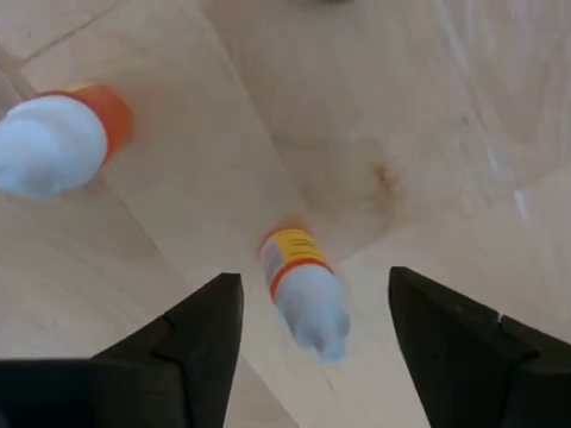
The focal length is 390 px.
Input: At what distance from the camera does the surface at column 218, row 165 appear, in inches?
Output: 4.4 in
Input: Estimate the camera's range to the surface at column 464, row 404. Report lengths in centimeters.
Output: 7.2 cm
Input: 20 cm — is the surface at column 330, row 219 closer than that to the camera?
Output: yes
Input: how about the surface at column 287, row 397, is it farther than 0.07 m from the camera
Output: yes
